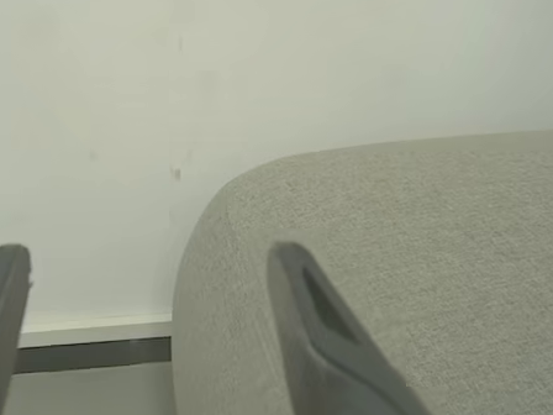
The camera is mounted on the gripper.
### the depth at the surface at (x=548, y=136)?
It's about 47.8 cm away.

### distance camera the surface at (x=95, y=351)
Somewhere near 65.8 cm.

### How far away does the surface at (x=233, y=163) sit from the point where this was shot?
Estimated at 59.7 cm.

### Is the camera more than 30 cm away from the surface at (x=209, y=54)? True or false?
true

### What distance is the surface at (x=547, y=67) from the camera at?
That's 62.8 cm.

